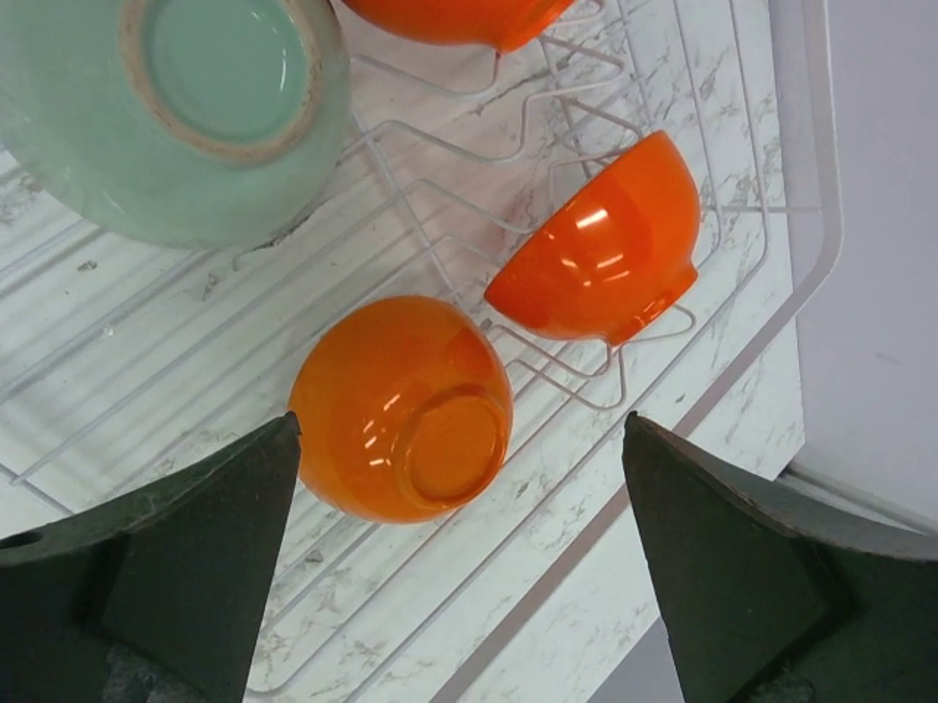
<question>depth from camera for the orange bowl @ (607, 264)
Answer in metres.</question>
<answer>0.230</answer>
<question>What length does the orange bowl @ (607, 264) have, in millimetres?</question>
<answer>92</answer>
